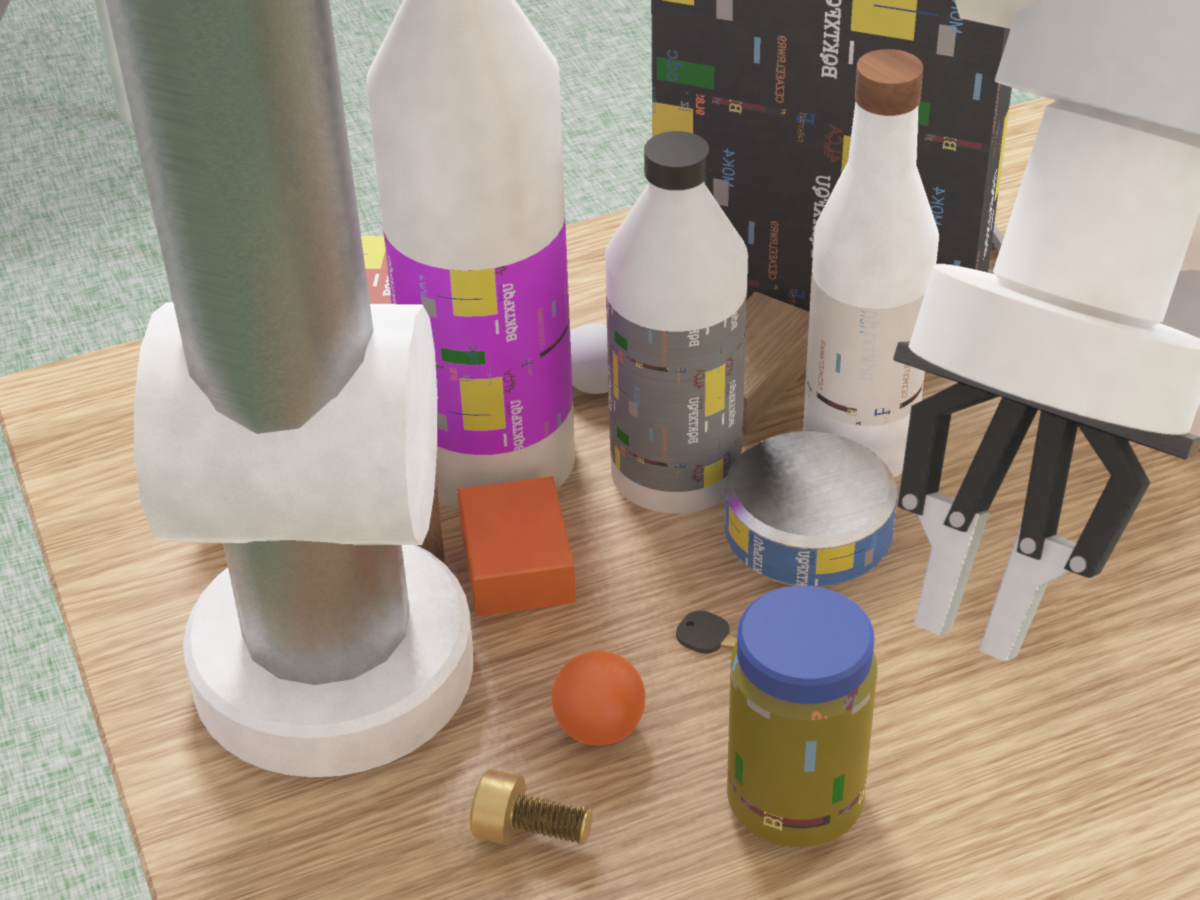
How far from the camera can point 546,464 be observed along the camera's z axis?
3.410 feet

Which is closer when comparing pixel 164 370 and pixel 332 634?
pixel 164 370

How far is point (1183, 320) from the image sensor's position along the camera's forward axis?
1.059m

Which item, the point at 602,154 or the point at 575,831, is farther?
the point at 602,154

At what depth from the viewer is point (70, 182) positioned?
105.53 inches

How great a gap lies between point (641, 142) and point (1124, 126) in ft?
7.227

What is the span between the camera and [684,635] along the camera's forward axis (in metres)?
0.974

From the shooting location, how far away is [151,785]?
91.6 cm

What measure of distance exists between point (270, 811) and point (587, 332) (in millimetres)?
326

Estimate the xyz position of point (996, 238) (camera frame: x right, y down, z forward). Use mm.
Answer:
(235, -125, 1202)

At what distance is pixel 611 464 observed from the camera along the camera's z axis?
1.058 m

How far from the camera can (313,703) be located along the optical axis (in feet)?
2.967

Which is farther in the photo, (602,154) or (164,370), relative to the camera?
(602,154)

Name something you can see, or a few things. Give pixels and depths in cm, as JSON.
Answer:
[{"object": "ball", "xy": [598, 698], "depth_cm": 89.9}, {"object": "key", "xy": [704, 632], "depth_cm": 97.5}]

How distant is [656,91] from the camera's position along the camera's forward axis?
42.33 inches

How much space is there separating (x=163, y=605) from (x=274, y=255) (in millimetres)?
306

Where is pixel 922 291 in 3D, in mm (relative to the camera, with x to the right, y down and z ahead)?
(156, -77, 983)

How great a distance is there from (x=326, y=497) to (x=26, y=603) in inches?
54.12
